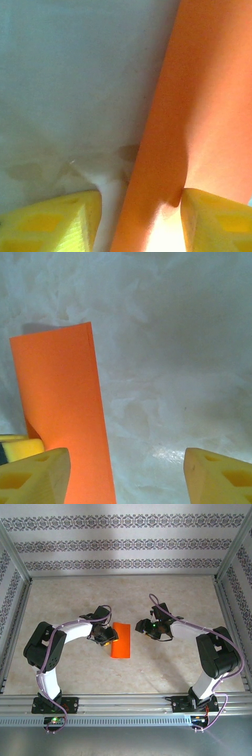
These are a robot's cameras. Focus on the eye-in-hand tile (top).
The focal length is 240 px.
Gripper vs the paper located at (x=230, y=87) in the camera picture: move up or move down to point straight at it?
up
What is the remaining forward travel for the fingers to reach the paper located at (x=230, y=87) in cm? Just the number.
1.7
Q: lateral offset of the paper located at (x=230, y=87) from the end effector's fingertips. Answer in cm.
right 3.5
